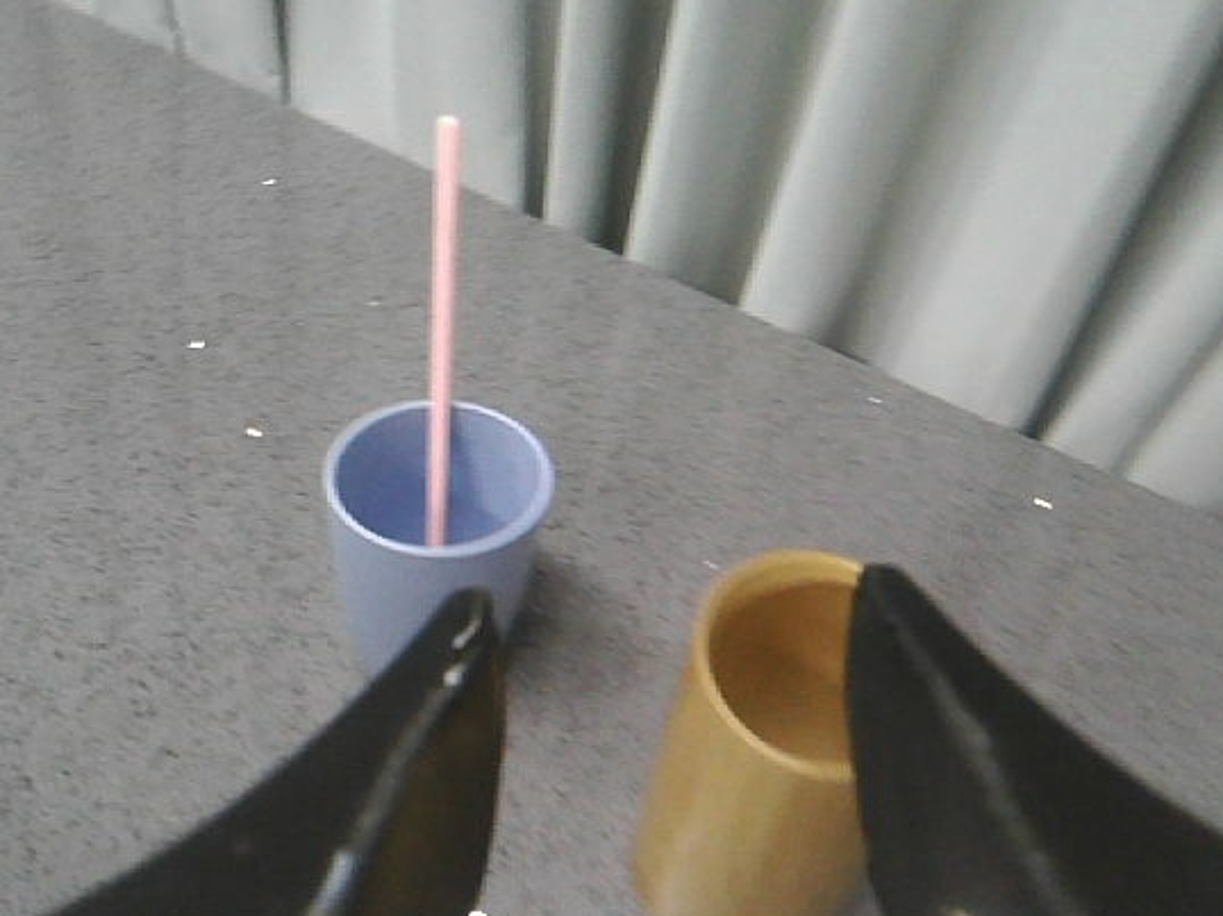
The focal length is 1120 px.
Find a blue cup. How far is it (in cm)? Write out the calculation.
Position in the image: (396, 580)
Edges: (333, 552), (552, 497)
Apparent span = sqrt((552 - 333)**2 + (552 - 497)**2) = 226 px
Physical span ~ 7.8 cm
Distance from the camera = focal length * physical span / apparent span = 1120 * 7.8 / 226 = 38.7 cm
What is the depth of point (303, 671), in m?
0.447
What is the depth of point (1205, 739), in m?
0.499
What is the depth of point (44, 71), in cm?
76.9
